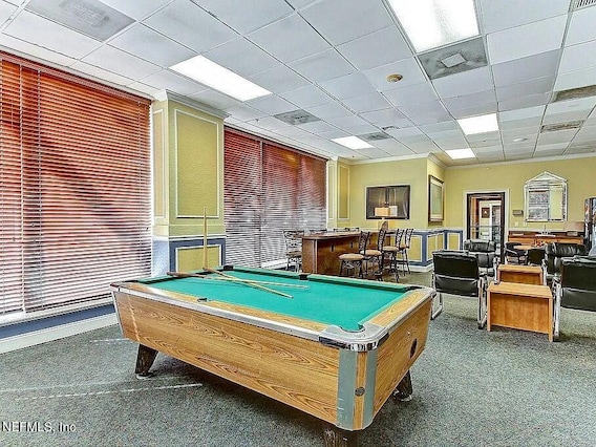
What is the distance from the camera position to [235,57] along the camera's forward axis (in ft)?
11.0

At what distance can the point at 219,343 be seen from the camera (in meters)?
1.84

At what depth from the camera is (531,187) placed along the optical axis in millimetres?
8727

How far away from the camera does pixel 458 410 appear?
219 cm

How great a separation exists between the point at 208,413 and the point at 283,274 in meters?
1.21

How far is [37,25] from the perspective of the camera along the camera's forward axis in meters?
2.77

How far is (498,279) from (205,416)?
422cm

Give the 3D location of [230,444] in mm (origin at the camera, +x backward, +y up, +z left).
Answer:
(-1842, -1218, 374)

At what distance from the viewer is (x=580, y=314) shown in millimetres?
4447

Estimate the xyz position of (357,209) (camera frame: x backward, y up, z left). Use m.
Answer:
(-9.09, 0.38, -1.60)

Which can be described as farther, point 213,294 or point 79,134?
point 79,134

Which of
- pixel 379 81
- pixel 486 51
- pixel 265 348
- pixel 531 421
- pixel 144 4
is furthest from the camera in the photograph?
pixel 379 81

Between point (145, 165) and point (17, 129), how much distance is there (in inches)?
54.4

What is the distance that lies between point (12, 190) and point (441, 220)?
9.12 meters

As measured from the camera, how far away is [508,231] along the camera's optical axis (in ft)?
29.7

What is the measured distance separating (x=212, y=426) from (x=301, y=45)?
3.13 meters

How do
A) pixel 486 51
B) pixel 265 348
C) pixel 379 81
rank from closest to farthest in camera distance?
pixel 265 348 < pixel 486 51 < pixel 379 81

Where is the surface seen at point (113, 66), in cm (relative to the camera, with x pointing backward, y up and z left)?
(-352, 166, 195)

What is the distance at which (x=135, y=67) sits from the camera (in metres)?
3.56

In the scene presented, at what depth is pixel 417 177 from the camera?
8.16 metres

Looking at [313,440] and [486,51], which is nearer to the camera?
[313,440]

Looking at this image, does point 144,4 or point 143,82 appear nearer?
point 144,4

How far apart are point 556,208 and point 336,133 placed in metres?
6.29
